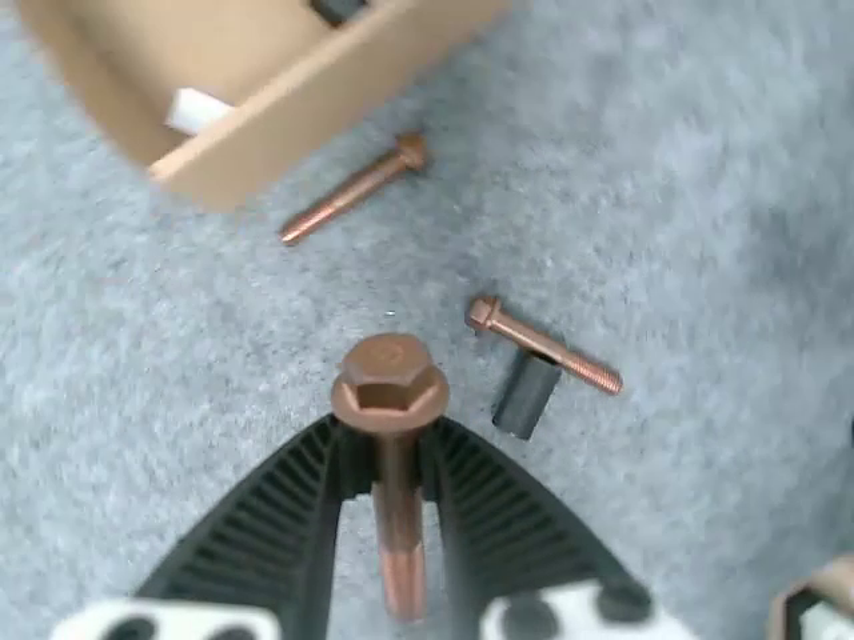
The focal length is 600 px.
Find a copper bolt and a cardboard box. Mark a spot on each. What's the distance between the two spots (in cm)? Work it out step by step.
Copper bolt: pixel (485, 312), depth ≈ 25.6 cm
Cardboard box: pixel (300, 79), depth ≈ 20.2 cm
Offset in the image plane ≈ 10.2 cm
Depth offset = 25.6 − 20.2 = 5.4 cm
Distance = √(offset in the image plane² + depth offset²) = √(10.2² + 5.4²) = 11.5 cm
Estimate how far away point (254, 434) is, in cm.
27.2
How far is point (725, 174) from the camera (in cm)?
26.9
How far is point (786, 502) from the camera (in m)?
0.271
